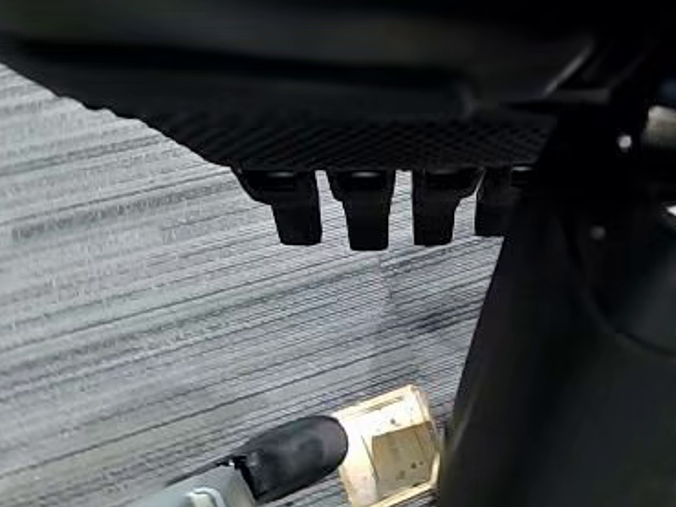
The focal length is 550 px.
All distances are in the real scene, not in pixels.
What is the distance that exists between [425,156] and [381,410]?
0.54 metres

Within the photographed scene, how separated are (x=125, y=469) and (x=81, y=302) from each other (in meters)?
0.18

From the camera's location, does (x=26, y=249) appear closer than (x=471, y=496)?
No

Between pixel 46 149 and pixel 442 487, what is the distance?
2.286ft

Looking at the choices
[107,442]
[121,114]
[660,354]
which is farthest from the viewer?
[107,442]

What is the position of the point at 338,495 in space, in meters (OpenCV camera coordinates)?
(-0.001, 0.255, 0.567)

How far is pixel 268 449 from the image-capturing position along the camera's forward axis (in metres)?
0.56

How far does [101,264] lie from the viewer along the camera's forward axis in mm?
632

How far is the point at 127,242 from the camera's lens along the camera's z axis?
2.102 feet

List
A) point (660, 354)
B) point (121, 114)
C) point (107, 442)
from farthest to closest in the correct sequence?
1. point (107, 442)
2. point (121, 114)
3. point (660, 354)

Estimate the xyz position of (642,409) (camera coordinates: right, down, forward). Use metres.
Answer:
(0.026, 0.013, 0.043)

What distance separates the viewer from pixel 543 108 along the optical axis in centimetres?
5.9

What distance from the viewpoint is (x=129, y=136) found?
0.68 metres

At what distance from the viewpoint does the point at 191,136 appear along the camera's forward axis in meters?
0.09

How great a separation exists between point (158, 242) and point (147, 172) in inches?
3.21

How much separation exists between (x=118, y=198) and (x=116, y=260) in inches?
2.77

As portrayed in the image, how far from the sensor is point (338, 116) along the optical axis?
0.213ft

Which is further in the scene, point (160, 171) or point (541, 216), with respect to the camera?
point (160, 171)

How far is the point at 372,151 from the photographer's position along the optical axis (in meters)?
0.09

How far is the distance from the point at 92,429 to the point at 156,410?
6.2 centimetres

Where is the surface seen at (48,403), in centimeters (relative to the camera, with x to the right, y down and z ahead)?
(-28.7, 15.2, 58.5)

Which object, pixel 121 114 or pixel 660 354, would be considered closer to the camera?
pixel 660 354

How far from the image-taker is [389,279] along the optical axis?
645 mm
